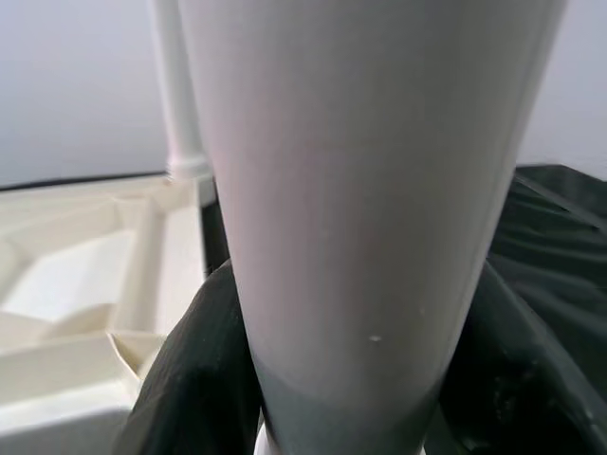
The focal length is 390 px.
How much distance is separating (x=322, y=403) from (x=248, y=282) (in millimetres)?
22

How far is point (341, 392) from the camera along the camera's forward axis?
0.056 m

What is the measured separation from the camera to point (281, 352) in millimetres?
56

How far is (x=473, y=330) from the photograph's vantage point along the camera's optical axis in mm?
59

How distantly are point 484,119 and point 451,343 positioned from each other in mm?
33

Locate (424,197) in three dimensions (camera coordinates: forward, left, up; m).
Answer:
(0.051, -0.016, 0.003)

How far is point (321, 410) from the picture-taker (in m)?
0.058

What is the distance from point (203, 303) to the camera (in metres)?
0.065

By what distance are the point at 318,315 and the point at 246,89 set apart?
0.031 meters

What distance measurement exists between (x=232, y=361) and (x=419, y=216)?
0.035 m

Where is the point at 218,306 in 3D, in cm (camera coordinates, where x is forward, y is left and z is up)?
(6.4, 1.4, -1.4)

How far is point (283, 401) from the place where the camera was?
0.200 ft

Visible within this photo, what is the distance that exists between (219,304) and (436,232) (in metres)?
0.037

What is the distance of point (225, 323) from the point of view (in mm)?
61

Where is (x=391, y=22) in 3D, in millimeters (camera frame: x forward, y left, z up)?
(41, -9, 21)

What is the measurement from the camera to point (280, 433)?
0.066 m

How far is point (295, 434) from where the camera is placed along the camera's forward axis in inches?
2.49
